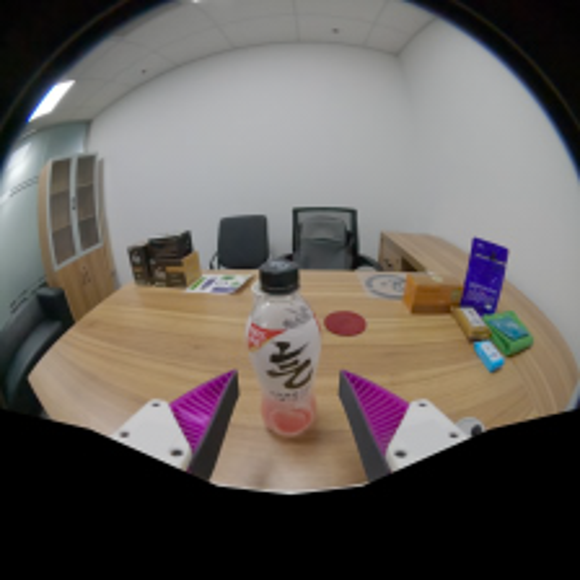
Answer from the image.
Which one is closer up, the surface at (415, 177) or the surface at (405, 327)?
the surface at (405, 327)
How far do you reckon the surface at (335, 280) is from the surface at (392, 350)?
about 33.0cm
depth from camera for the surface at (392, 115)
about 128.3cm
